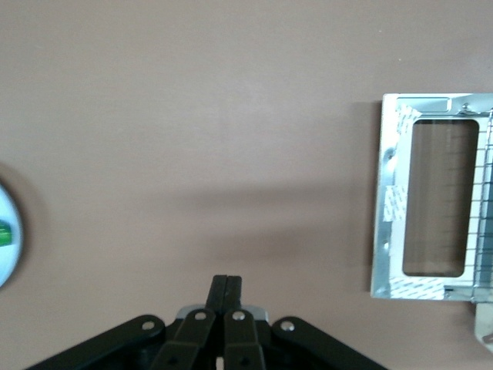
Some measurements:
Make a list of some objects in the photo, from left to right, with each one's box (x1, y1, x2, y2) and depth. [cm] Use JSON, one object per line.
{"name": "green object", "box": [0, 220, 12, 247], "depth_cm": 43.6}
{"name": "silver metal frame", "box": [371, 93, 493, 302], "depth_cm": 39.6}

